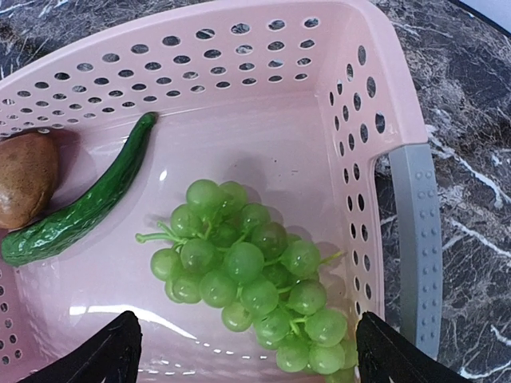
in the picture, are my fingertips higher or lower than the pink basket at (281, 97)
lower

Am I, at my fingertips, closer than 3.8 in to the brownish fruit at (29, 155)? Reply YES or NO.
NO

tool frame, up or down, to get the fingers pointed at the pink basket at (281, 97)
up

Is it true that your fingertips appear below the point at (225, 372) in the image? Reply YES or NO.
NO

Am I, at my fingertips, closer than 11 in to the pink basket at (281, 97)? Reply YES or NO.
YES

